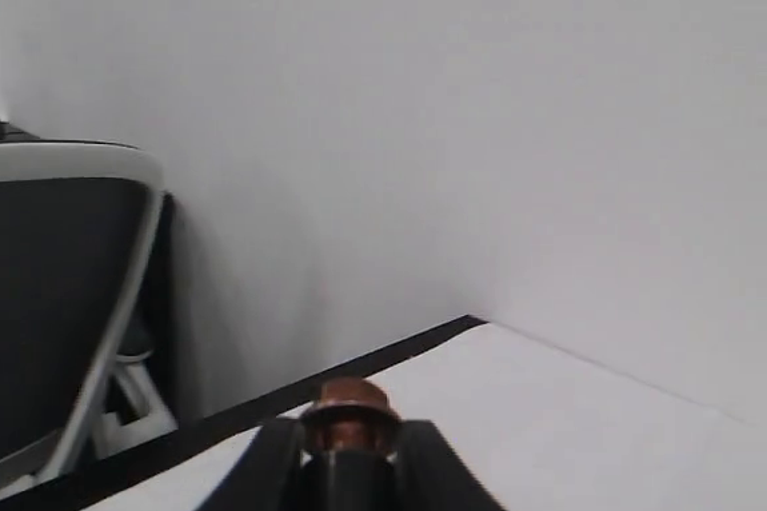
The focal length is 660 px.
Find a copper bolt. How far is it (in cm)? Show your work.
Pixel: (354, 416)
Edges: (349, 447), (353, 377)
Span in the image = √((353 − 349)² + (447 − 377)²) = 70 px
Real span ≈ 1.2 cm
Distance = focal length × real span ÷ span in the image = 660 × 1.2 ÷ 70 = 11.3 cm
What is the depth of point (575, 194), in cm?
68.6
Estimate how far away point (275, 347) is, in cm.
115.0
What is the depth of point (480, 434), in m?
0.607
